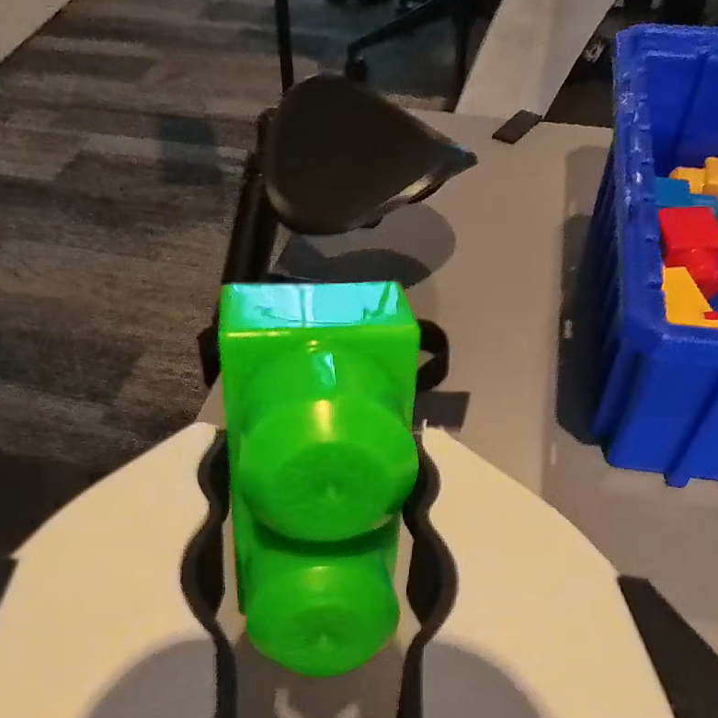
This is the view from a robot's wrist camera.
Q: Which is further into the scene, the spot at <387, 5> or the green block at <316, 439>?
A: The spot at <387, 5> is deeper.
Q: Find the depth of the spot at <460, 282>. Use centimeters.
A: 48.1 centimeters from the camera.
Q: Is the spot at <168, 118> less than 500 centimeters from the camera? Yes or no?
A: yes
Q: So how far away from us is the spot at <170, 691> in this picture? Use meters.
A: I'd estimate 0.071 meters.
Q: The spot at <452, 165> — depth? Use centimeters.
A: 40.9 centimeters from the camera.
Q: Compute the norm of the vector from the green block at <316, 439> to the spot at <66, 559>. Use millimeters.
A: About 36 millimeters.
